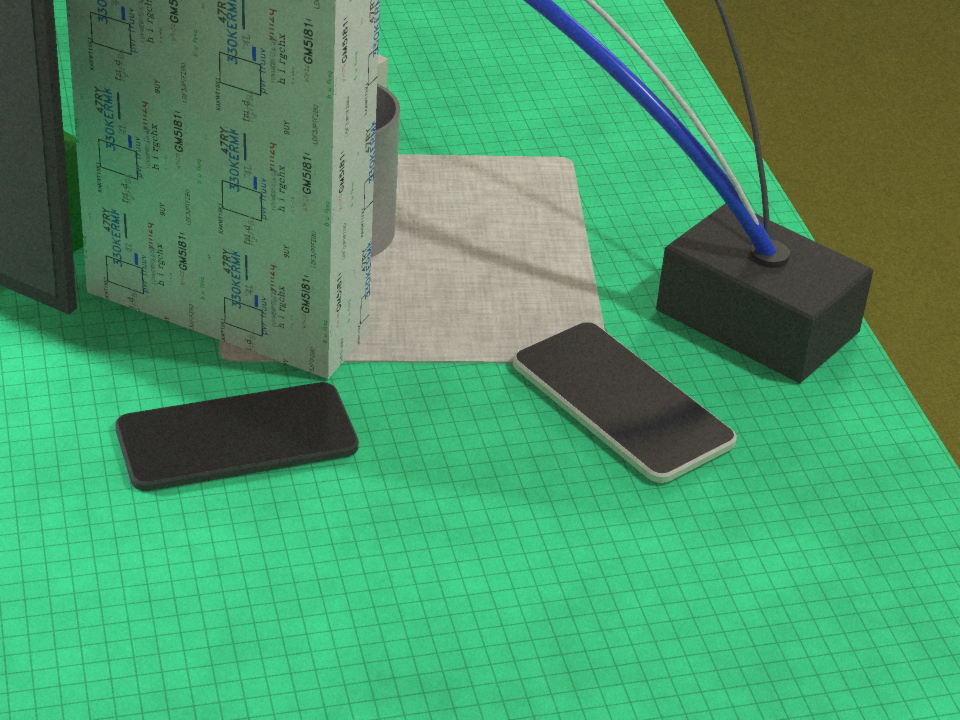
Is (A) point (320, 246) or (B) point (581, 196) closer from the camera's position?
(A) point (320, 246)

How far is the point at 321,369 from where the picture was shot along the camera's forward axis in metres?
1.382

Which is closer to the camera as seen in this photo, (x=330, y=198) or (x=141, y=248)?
(x=330, y=198)

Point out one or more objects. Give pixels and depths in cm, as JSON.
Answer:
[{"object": "phone", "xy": [235, 436], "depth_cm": 132.4}]

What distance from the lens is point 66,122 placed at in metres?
1.620

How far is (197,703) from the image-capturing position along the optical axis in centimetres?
115.5

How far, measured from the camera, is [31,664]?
46.07 inches

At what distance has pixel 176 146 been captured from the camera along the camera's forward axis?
132.7 cm

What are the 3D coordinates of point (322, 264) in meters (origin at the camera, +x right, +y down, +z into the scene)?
(-0.103, -0.062, 1.328)

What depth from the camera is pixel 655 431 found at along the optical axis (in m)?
1.351

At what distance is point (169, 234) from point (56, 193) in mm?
164

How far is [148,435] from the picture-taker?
131.9cm

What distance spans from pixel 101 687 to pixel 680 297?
515mm

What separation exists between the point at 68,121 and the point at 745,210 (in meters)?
0.561

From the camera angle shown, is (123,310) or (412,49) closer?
(123,310)

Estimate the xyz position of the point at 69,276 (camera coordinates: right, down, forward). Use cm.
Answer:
(-25.3, -5.2, 125.9)

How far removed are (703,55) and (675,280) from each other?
2090 mm

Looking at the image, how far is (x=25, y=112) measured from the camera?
1.193 meters
